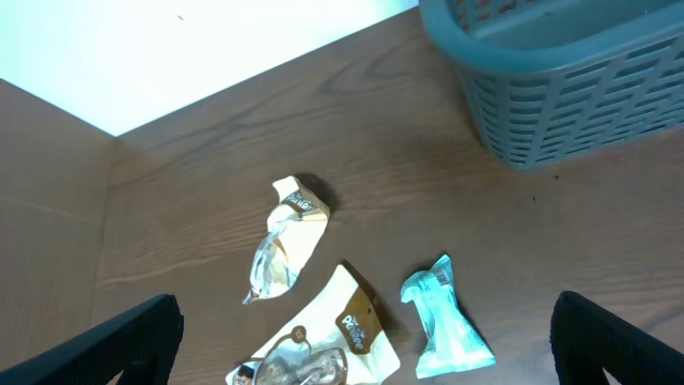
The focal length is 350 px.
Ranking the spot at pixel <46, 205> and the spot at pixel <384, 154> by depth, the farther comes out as the spot at pixel <46, 205>.
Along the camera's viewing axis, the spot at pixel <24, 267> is 56.3 centimetres out.
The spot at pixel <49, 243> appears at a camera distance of 60.8 centimetres.
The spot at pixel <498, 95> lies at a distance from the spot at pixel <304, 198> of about 31.4 centimetres.
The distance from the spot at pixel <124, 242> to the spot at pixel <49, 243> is 11.3 centimetres.
